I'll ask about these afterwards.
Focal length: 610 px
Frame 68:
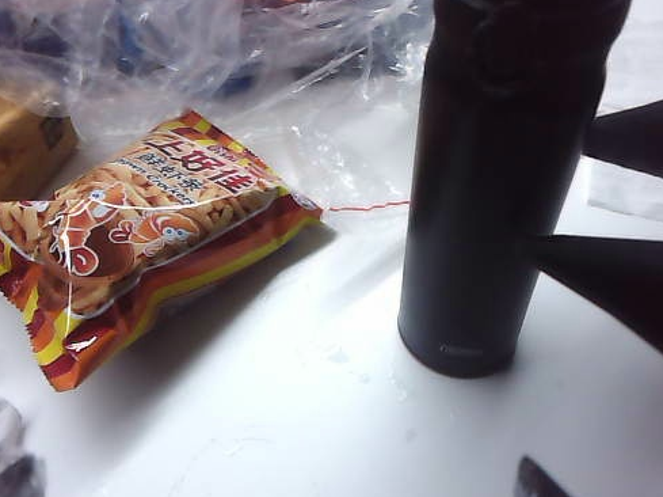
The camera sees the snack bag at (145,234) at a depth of 30.9 cm.
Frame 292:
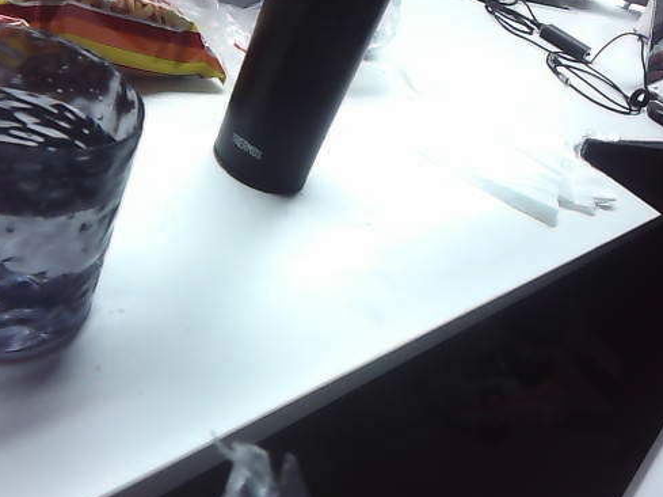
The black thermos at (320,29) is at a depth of 32.3 cm.
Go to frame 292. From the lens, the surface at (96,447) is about 22.0 cm away.
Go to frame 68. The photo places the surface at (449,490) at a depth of 28.3 cm.
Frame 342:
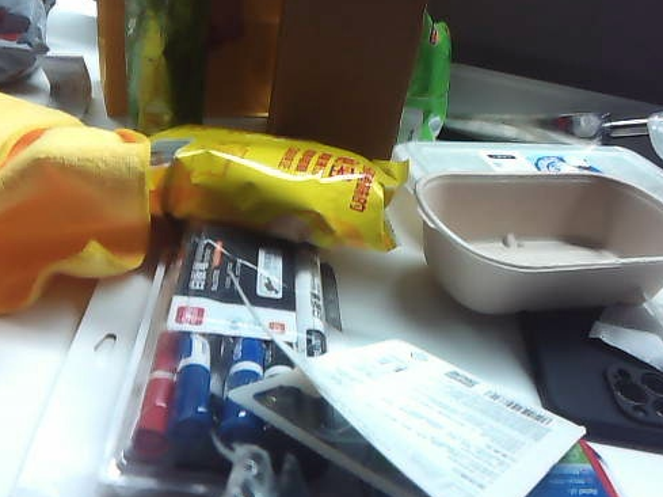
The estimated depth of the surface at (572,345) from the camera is 35.9 cm.
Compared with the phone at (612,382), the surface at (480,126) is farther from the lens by 27.7 cm.
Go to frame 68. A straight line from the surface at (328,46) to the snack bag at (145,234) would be 23.7 cm long.
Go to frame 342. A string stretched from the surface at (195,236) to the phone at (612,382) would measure 24.3 cm.
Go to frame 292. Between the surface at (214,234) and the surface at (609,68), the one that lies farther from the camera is the surface at (609,68).
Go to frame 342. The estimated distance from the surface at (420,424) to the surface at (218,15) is 42.2 cm.
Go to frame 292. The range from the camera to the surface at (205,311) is 28.8 cm.
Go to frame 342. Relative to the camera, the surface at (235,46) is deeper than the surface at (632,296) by 17.1 cm.
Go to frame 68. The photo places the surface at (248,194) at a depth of 35.0 cm.
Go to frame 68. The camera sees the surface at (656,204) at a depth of 40.1 cm.
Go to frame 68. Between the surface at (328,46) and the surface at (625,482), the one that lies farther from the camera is the surface at (328,46).
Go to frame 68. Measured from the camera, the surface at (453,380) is 32.1 cm away.
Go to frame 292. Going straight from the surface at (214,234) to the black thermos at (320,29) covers 12.3 cm.
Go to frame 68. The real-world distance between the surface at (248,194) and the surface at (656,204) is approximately 26.3 cm.
